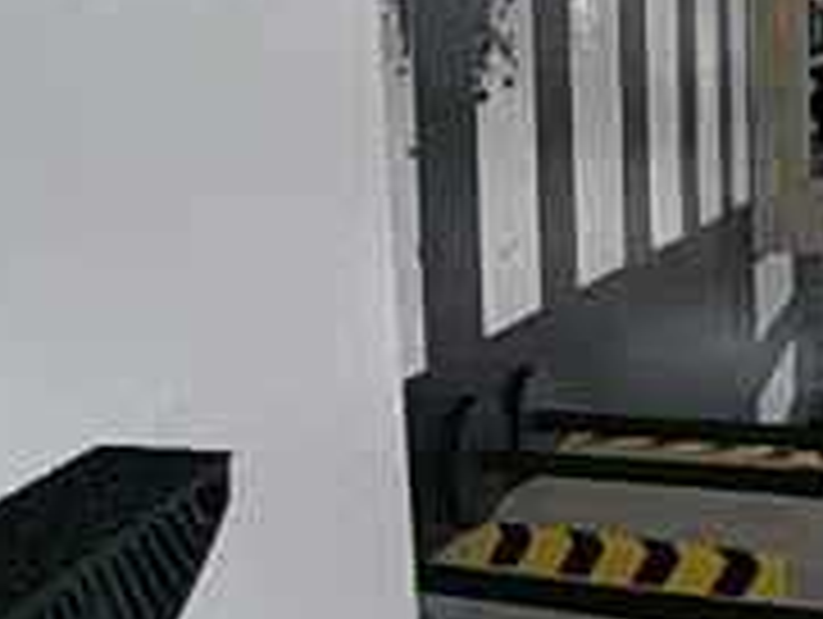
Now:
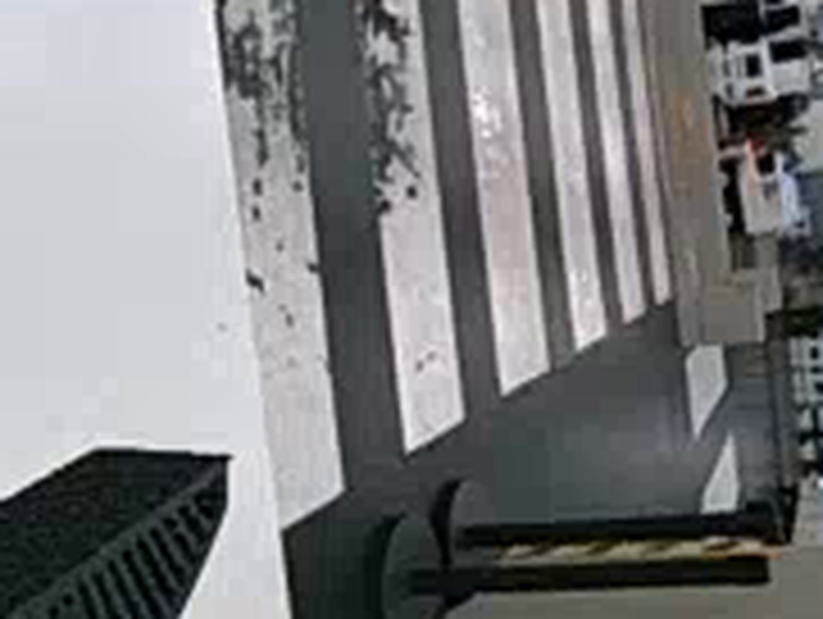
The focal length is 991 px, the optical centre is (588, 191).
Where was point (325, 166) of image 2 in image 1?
[429, 54]
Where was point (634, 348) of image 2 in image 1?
[707, 250]
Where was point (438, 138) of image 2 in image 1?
[538, 27]
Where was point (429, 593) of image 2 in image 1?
[497, 472]
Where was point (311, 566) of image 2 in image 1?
hidden
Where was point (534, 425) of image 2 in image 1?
[606, 318]
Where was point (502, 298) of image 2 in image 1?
[586, 191]
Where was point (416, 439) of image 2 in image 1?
[494, 324]
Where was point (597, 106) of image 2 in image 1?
[695, 5]
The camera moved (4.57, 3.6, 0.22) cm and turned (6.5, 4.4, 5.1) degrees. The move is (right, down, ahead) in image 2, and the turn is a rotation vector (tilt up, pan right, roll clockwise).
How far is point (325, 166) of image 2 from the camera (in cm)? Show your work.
In image 1: (429, 54)
Lens distortion: small
With the camera's turn undone = (429, 54) rotated by (-6.5, -4.4, -5.1) degrees = (345, 184)
Shift in x = 345 - 325 = 20 px
Pixels from centre = 345 - 588 = -243 px
Depth = (focal length · move right - pixels from centre · move ahead) / shift = (991 · 4.57 - (-243) · 0.22) / 20 = (4528.87 - (-53.46)) / 20 = 4582.33 / 20 = 229.1 cm
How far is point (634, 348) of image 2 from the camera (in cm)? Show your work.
In image 1: (707, 250)
Lens distortion: small
With the camera's turn undone = (707, 250) rotated by (-6.5, -4.4, -5.1) degrees = (641, 356)
Shift in y = 356 - 348 = 8 px, too small to triangulate
Depth ≈ 516.2 cm
